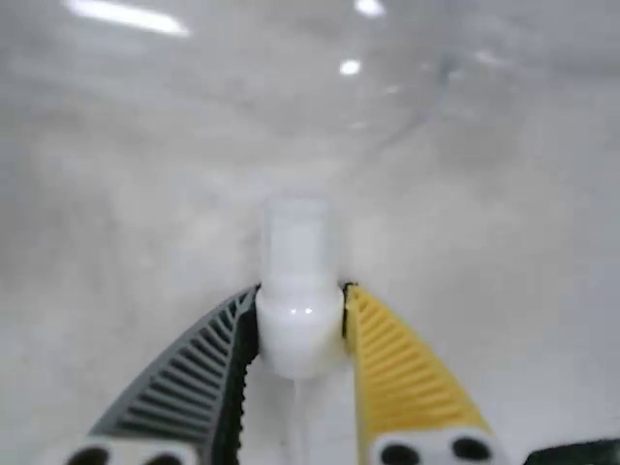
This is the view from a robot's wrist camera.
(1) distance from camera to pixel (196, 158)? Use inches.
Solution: Depth: 4in.
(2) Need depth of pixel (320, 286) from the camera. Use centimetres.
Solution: Around 11cm.
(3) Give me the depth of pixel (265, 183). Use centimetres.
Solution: Pixel (265, 183) sits about 12cm away.
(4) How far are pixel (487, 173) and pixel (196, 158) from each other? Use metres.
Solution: Approximately 0.07m.
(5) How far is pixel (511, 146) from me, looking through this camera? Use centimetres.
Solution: Its depth is about 11cm.
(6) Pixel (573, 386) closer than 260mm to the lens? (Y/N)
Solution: Y
